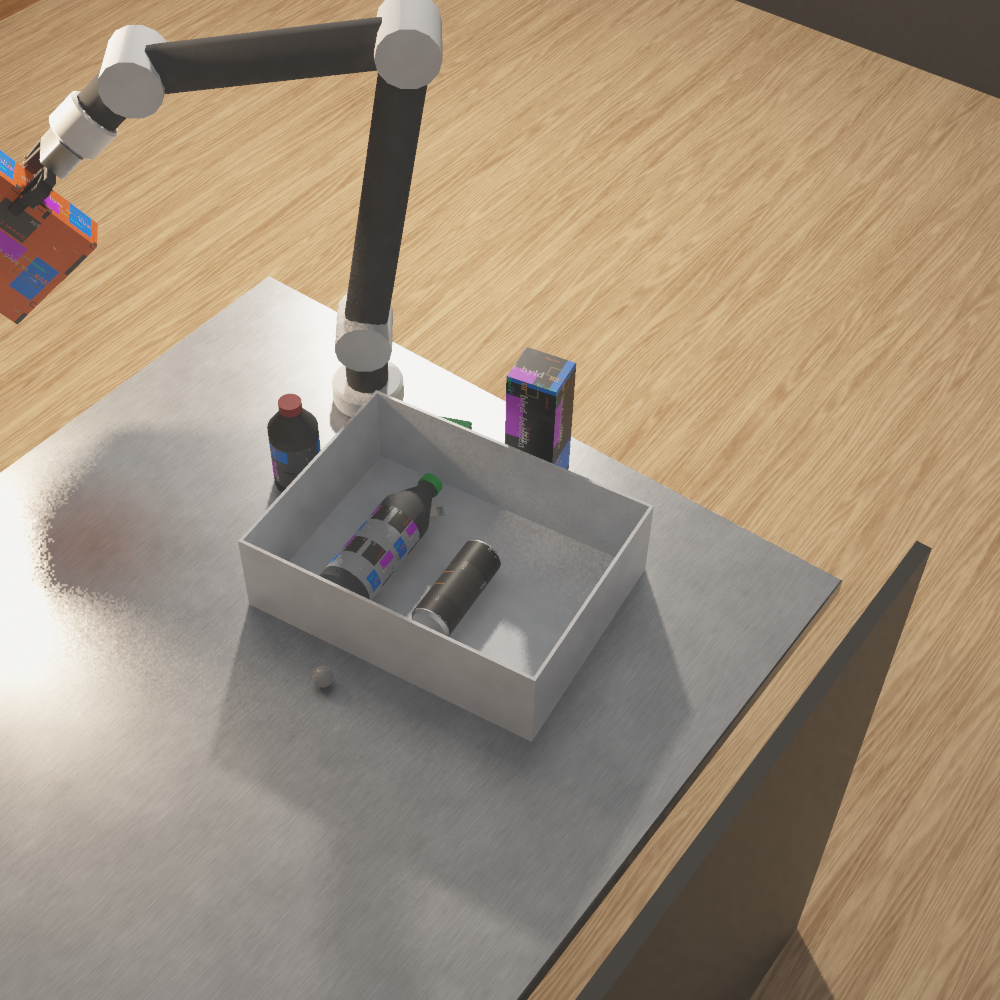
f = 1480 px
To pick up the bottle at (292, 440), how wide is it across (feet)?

About 0.2 ft.

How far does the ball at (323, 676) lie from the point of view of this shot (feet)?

About 5.7 ft from the camera.

